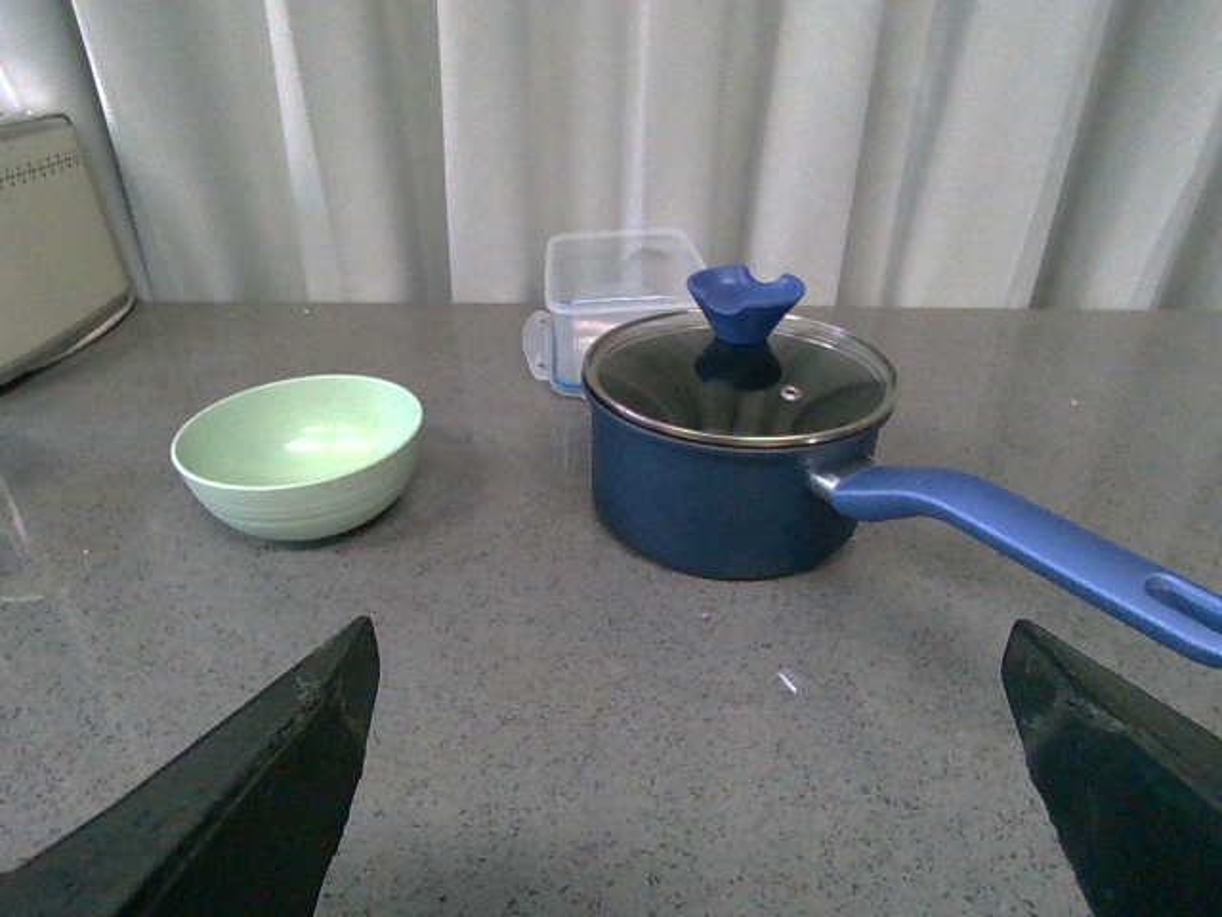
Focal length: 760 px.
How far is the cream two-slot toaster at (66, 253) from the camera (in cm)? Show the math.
True size ≈ 20.7 cm
Opposite edges: (66, 119), (66, 354)
Size in the image = 354 − 119 = 235 px
Distance from the camera = focal length × true size / size in the image = 760 × 20.7 / 235 = 66.9 cm
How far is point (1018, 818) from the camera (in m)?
0.285
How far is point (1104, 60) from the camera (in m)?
0.689
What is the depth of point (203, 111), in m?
0.693
